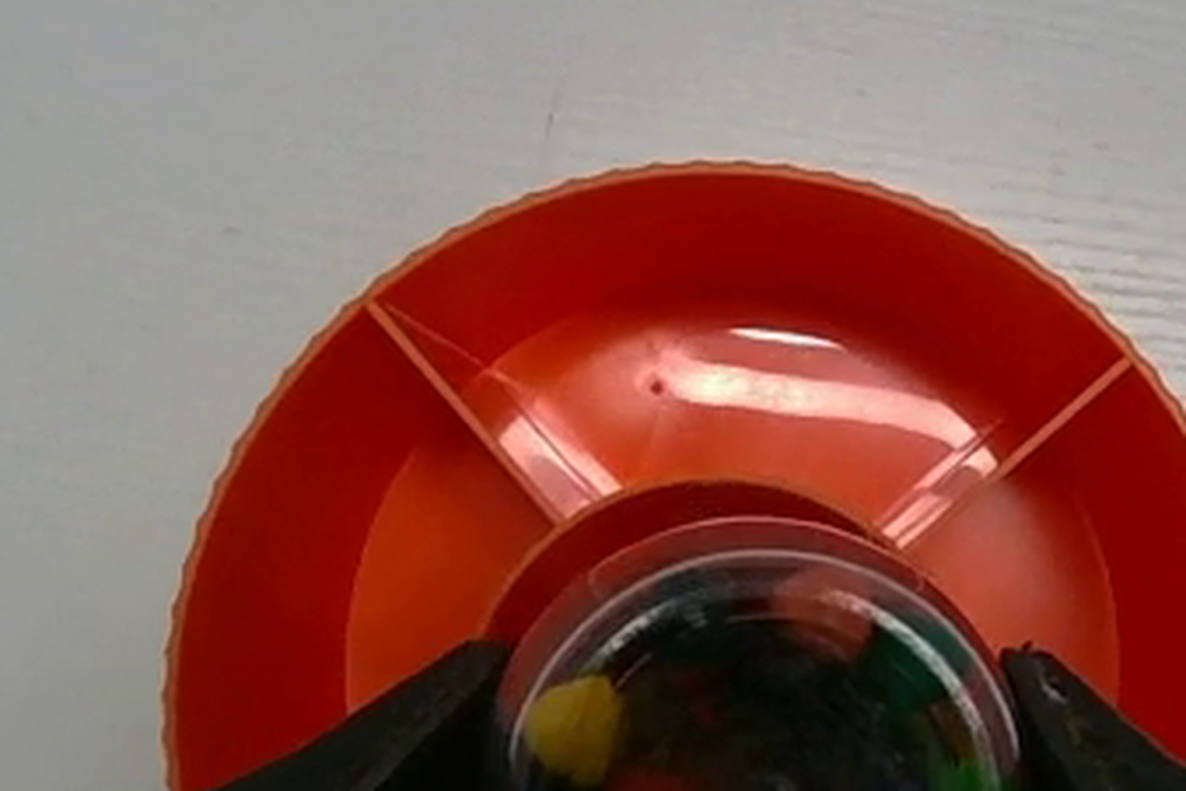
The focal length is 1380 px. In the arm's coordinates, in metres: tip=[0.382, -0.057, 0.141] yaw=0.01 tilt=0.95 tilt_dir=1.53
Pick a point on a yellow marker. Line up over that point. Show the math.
Yellow marker: pixel (568, 726)
Where the gripper would land: (753, 675)
Offset right in the picture ≈ -0.016 m
Offset up in the picture ≈ -0.003 m
Picture right, in the arm's axes = (cos(yaw), sin(yaw)) = (cos(0.01), sin(0.01)) = (1.000, 0.010)
Picture up, in the arm's axes = (-sin(yaw), cos(yaw)) = (-0.010, 1.000)
Move = offset right × picture right + offset up × picture up = -0.016 × (1.000, 0.010) + (-0.003) × (-0.010, 1.000) = (-0.016, -0.003) m
Target = tip + move = (0.382, -0.057) + (-0.016, -0.003) = (0.366, -0.060) m
Length of the move = √((-0.016)² + (-0.003)²) = 0.016 m
Already lined up (within 0.02 m)? 0.016 < 0.02, so yes
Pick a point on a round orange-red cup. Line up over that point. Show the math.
Round orange-red cup: pixel (645, 351)
Where the gripper would land: (753, 675)
Offset right in the picture ≈ -0.016 m
Offset up in the picture ≈ 0.047 m
Picture right, in the arm's axes = (cos(yaw), sin(yaw)) = (cos(0.01), sin(0.01)) = (1.000, 0.010)
Picture up, in the arm's axes = (-sin(yaw), cos(yaw)) = (-0.010, 1.000)
Move = offset right × picture right + offset up × picture up = -0.016 × (1.000, 0.010) + 0.047 × (-0.010, 1.000) = (-0.016, 0.047) m
Target = tip + move = (0.382, -0.057) + (-0.016, 0.047) = (0.366, -0.010) m
Length of the move = √((-0.016)² + 0.047²) = 0.050 m
Already lined up (within 0.02 m)? 0.050 ≥ 0.02, so no
